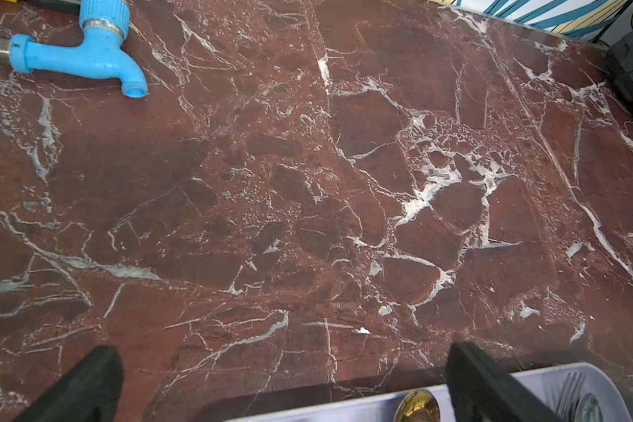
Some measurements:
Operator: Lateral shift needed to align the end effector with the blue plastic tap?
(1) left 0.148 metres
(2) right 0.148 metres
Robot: (1)
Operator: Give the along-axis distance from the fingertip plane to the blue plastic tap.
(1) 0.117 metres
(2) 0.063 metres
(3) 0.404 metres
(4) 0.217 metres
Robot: (4)
